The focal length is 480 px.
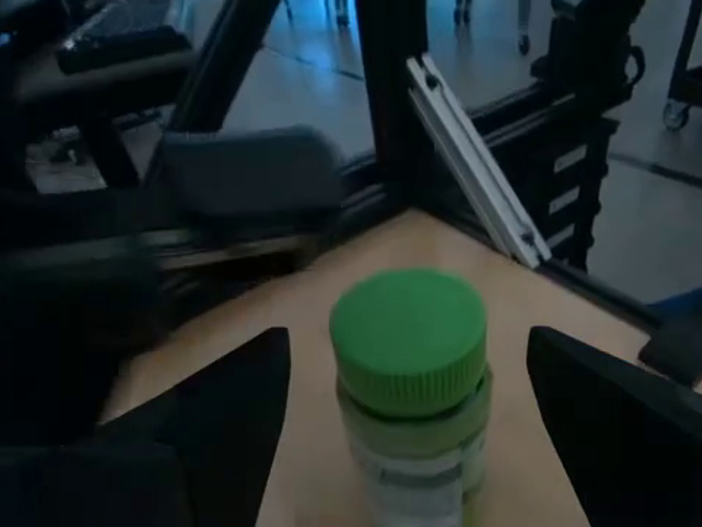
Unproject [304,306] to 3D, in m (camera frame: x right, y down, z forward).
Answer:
(-0.026, 0.025, 0.272)

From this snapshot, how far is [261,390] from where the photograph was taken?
8.5 cm

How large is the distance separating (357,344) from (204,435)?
0.197 feet

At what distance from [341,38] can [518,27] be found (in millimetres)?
1407

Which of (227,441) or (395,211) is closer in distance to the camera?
(227,441)

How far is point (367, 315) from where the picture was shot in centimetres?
12.9

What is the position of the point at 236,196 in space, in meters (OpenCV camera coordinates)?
(-0.019, -0.011, 0.081)

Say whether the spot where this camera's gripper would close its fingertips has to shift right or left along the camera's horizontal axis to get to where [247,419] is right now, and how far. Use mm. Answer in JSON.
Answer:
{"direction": "left", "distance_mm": 32}

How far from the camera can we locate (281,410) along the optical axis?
0.098 metres

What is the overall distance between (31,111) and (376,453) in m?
0.611

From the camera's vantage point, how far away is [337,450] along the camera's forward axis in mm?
196

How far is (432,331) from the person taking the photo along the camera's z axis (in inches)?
4.74

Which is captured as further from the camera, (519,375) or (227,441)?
(519,375)

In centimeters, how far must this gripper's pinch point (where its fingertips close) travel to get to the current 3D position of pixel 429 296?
2.6

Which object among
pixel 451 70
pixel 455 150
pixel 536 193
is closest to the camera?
pixel 455 150

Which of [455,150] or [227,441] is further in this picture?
[455,150]

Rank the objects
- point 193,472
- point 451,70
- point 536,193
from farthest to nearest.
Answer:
point 451,70, point 536,193, point 193,472

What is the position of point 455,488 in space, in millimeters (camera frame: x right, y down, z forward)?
(31, 67, 138)

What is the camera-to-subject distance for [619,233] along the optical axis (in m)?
1.611

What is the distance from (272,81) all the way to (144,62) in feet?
10.119

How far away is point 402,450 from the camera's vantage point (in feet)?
0.406

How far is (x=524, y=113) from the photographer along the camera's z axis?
431 millimetres

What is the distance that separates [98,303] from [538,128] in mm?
386

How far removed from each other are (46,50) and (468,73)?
266.4 cm

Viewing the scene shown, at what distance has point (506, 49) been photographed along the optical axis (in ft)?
10.619

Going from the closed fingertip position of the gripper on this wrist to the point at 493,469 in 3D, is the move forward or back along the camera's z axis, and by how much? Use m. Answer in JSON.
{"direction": "forward", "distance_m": 0.070}

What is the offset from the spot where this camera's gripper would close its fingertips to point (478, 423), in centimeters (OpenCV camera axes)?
(2.1, 2.4, 1.9)
